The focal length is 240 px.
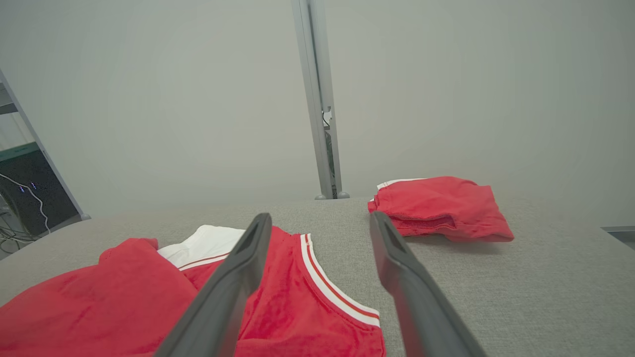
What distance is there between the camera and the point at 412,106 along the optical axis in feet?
2.163

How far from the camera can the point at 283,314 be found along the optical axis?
232 mm

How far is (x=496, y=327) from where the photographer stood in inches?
8.01

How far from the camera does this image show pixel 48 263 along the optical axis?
398 millimetres

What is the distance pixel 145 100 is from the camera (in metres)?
0.737

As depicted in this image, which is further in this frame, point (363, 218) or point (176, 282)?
point (363, 218)

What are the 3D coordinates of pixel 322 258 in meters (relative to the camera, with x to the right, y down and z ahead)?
(0.007, 0.076, 0.309)

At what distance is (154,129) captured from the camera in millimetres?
776

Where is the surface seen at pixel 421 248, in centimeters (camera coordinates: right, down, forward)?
(13.0, 6.2, 30.5)

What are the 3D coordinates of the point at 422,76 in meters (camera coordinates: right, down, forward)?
(0.273, -0.315, 0.623)

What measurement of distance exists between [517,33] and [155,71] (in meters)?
0.954

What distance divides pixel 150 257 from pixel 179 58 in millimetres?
638

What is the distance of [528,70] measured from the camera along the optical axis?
58.1cm

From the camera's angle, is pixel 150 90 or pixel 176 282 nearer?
pixel 176 282

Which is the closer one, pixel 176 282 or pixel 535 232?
pixel 176 282

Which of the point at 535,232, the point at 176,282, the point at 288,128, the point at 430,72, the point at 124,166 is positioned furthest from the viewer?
the point at 124,166

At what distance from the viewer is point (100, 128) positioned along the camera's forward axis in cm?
79.8

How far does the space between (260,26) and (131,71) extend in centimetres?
41.8

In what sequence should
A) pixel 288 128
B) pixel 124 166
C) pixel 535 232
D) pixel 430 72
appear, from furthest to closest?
pixel 124 166 → pixel 288 128 → pixel 430 72 → pixel 535 232

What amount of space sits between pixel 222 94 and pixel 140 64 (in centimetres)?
25.1

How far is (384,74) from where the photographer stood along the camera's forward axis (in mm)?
633

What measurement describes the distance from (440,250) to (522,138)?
59.1cm

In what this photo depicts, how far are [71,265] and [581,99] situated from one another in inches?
45.32
